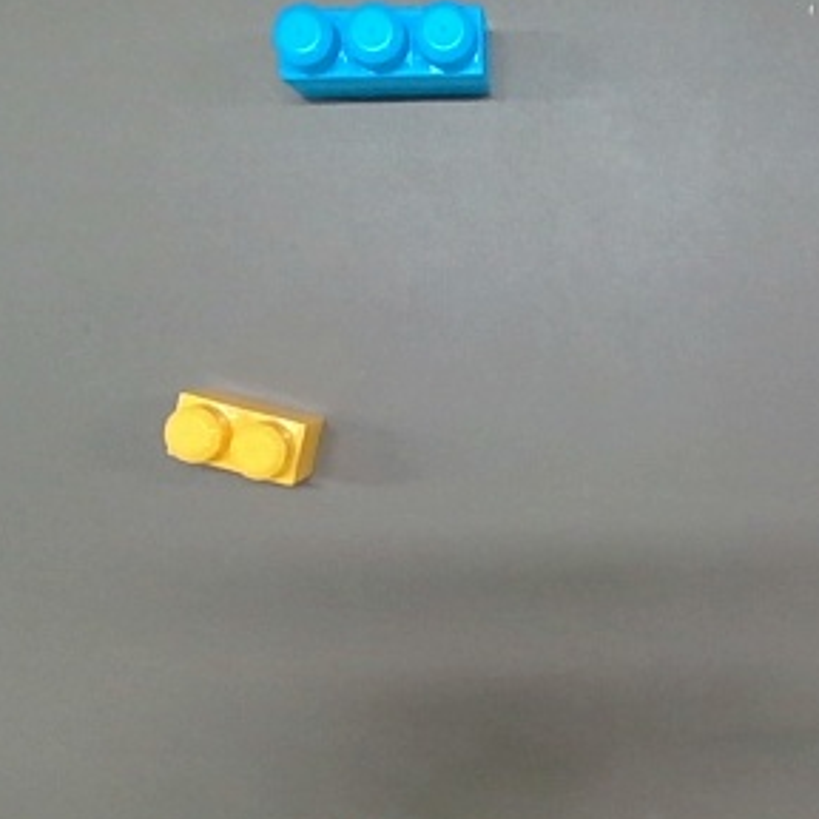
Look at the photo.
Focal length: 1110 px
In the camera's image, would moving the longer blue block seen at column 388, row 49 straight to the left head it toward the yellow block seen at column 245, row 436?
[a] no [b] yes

[b] yes

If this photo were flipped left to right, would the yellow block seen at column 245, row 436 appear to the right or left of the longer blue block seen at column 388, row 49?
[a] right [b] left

[a] right

